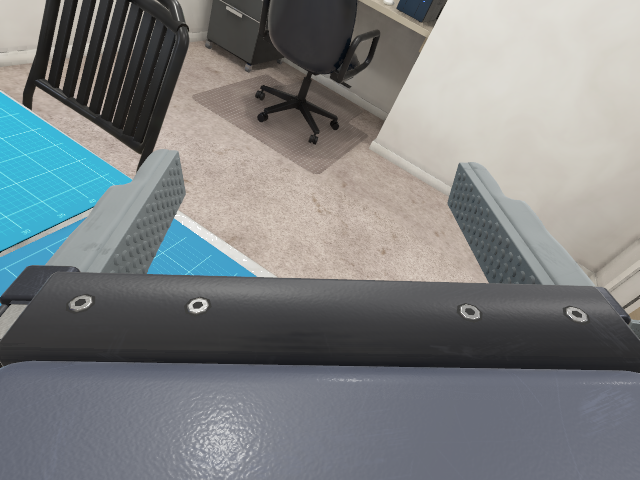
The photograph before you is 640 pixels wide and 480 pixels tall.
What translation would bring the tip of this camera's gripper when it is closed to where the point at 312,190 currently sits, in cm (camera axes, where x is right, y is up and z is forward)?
(-4.2, 25.1, 202.9)

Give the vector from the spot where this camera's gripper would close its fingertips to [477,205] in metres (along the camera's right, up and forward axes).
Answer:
(0.056, -0.013, -0.022)

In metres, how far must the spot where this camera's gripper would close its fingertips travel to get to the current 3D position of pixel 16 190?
0.586

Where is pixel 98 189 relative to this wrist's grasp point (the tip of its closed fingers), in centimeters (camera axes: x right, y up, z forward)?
(-34.7, 5.3, 45.2)

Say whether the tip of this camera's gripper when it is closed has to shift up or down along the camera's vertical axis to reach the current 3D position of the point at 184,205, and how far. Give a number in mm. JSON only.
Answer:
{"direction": "up", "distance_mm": 127}

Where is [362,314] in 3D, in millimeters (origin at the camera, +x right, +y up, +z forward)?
(8, -14, 72)

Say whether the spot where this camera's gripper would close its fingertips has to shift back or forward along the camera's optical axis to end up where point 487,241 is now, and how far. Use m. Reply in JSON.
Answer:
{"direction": "back", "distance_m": 0.030}

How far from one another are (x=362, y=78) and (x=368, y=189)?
1.330 meters

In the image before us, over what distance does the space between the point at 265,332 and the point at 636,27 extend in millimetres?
2666

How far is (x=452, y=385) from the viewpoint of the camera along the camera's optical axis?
0.198ft

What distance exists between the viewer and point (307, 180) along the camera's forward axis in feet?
7.364

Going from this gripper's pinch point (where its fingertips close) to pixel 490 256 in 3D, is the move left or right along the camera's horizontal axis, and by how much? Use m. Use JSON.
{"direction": "right", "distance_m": 0.056}

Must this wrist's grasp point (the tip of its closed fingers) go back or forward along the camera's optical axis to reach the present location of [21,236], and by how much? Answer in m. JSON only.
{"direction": "forward", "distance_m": 0.347}

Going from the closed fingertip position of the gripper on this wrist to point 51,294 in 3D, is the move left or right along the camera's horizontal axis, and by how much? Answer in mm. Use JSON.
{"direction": "left", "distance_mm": 49}

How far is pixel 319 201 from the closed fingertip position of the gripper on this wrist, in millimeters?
1986

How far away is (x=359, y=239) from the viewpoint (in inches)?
79.77

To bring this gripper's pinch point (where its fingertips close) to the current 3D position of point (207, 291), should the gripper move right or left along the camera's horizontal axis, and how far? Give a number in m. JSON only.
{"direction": "left", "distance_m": 0.021}

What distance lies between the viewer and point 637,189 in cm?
226.0

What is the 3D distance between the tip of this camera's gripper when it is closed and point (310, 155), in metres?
2.349

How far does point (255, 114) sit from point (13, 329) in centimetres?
267.5
